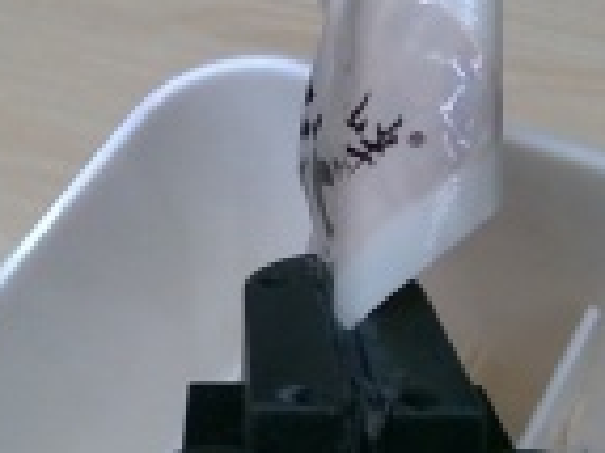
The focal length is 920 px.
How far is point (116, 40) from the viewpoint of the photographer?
343 mm

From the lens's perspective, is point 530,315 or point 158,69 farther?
point 158,69

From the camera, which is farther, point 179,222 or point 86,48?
point 86,48

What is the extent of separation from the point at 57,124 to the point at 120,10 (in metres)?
0.06

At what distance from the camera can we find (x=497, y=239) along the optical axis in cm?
18.6

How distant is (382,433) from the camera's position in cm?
7.5

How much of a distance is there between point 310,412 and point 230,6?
287 mm

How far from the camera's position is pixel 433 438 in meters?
0.07

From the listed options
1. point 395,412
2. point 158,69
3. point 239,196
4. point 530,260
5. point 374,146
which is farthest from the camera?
point 158,69

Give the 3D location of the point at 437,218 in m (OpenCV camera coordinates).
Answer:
(0.013, -0.001, 0.095)

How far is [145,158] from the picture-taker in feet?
0.61

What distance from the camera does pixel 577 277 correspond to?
0.591 ft

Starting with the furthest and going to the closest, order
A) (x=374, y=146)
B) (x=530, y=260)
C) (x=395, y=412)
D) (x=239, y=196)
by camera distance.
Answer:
(x=239, y=196) > (x=530, y=260) > (x=374, y=146) > (x=395, y=412)

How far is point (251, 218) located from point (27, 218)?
11.8 centimetres

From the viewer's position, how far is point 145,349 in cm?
20.2

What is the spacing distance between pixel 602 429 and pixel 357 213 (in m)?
0.14

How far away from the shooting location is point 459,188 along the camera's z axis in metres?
0.09

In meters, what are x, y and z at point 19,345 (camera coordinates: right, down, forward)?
(-0.054, 0.023, 0.171)

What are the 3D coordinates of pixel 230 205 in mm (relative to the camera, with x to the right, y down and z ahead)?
(-16, -5, 206)

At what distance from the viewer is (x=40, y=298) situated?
0.17m

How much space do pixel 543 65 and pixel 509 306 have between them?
12.8cm

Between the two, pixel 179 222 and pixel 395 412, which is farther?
pixel 179 222
